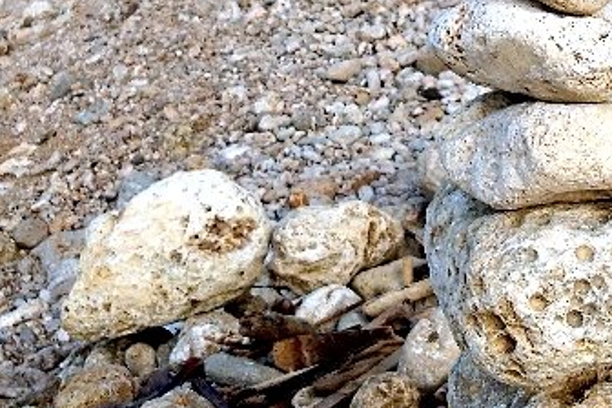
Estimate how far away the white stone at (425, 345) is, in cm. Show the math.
Opposite edges: (439, 309), (404, 377)
Actual size ≈ 29.7 cm
Size in the image = √((439 - 404)² + (377 - 309)²) = 76 px
Focal length ≈ 1080 px
Distance from the camera = focal length · actual size / size in the image = 1080 · 29.7 / 76 = 422.1 cm
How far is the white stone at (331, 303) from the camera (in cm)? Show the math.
Opposite edges: (297, 320), (354, 291)
Actual size ≈ 30.1 cm
Size in the image = √((354 - 297)² + (320 - 291)²) = 64 px
Distance from the camera = focal length · actual size / size in the image = 1080 · 30.1 / 64 = 507.9 cm
